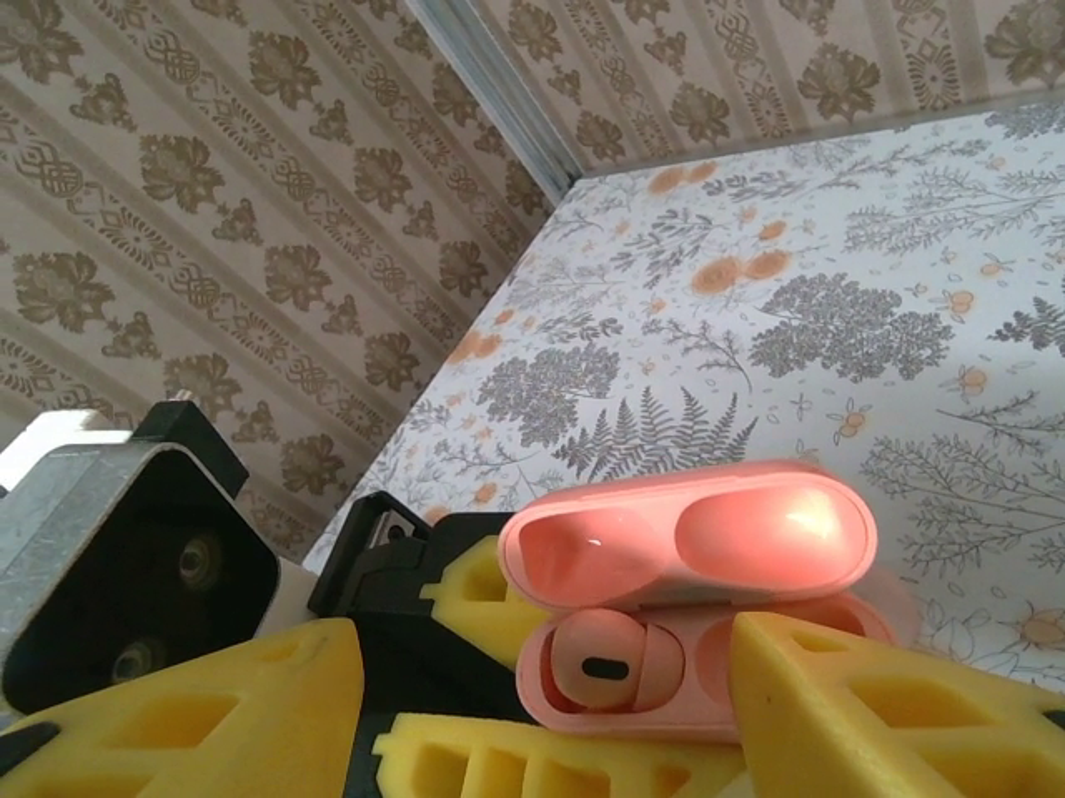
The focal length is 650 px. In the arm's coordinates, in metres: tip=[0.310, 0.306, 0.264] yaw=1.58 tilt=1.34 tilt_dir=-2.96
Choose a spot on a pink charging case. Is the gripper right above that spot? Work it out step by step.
Pink charging case: at (666, 707)
Spot straight below the gripper: (589, 676)
Gap right in the image ≈ 0.008 m
Gap up in the image ≈ -0.005 m
Image right, in the arm's axes = (cos(yaw), sin(yaw)) = (cos(1.58), sin(1.58)) = (-0.009, 1.000)
Image up, in the arm's axes = (-sin(yaw), cos(yaw)) = (-1.000, -0.009)
Move = gap right × image right + gap up × image up = 0.008 × (-0.009, 1.000) + (-0.005) × (-1.000, -0.009) = (0.005, 0.008) m
Target = tip + move = (0.310, 0.306) + (0.005, 0.008) = (0.315, 0.314) m
Length of the move = √(0.005² + 0.008²) = 0.009 m
Lined up (within 0.02 m)? 0.009 < 0.02, so yes
